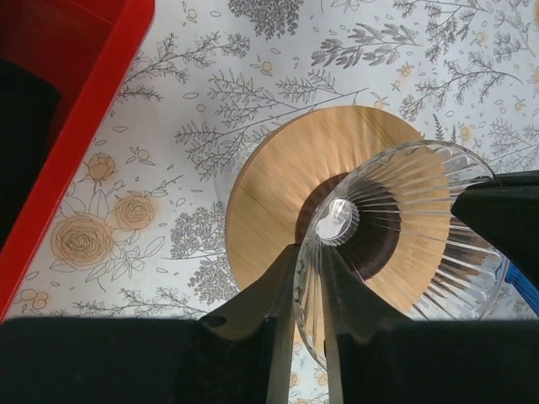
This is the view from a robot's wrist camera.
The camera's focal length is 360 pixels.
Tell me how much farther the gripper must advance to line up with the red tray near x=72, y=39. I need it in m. About 0.153 m, forward only.
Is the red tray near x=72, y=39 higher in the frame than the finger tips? Yes.
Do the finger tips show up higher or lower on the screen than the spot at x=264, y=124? In the shot, the finger tips appear lower than the spot at x=264, y=124.
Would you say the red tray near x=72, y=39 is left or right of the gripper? For the red tray near x=72, y=39, it's left.
